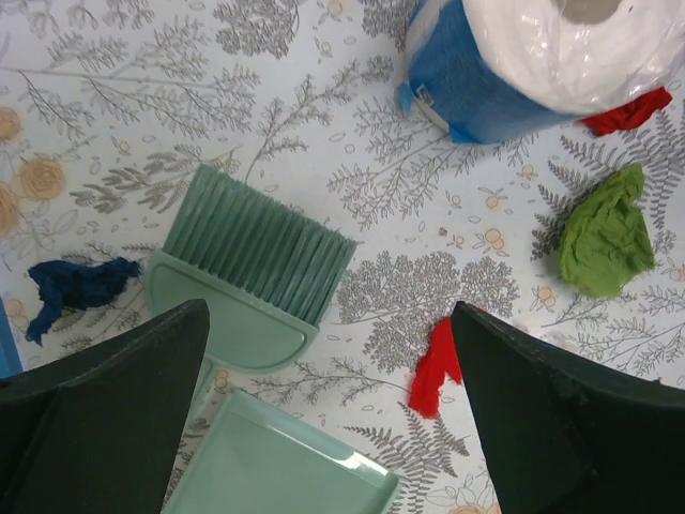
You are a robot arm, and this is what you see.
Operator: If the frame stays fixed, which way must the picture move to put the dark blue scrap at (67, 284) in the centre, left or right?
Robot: Right
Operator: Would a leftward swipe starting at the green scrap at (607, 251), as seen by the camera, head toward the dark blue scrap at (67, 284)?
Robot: Yes
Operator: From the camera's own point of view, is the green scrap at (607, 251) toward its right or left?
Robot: Right
